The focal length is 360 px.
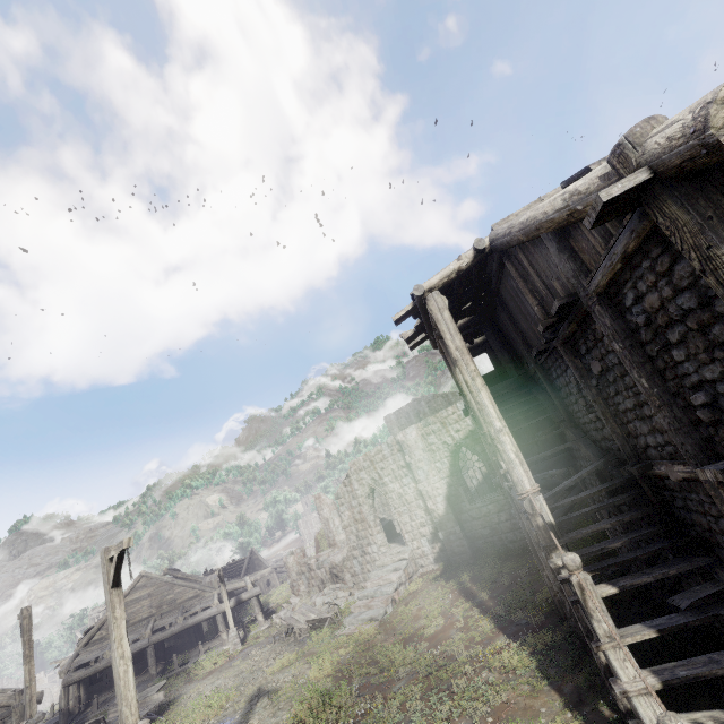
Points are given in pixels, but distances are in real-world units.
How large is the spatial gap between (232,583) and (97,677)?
32.9 ft

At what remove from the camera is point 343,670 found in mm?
13398

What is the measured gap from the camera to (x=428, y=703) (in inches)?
359

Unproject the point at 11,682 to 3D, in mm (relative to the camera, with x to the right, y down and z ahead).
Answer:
(-52228, 47841, 54000)

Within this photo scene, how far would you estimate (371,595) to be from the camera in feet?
62.2

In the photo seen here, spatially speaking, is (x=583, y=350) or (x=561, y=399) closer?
(x=583, y=350)

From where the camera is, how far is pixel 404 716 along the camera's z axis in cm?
905

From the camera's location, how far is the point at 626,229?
4285mm

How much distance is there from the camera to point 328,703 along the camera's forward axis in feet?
36.7

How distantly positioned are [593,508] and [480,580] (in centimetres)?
1160

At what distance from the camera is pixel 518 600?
13.1m

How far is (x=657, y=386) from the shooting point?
16.4 ft

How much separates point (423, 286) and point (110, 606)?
34.1 ft

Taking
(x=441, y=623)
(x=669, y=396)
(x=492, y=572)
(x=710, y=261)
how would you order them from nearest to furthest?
(x=710, y=261) → (x=669, y=396) → (x=441, y=623) → (x=492, y=572)

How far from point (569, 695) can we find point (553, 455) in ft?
19.5

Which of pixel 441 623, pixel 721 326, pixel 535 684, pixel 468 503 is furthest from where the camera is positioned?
pixel 468 503

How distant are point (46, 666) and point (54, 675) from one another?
15969mm

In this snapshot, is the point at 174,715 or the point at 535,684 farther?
the point at 174,715

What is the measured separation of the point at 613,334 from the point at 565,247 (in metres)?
1.62

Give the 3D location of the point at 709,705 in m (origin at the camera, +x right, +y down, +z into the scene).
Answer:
(5.51, 5.44, 5.73)

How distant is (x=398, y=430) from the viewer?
4522cm

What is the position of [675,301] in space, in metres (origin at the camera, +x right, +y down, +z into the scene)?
(3.55, -0.68, 4.09)

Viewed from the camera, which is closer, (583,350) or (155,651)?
(583,350)
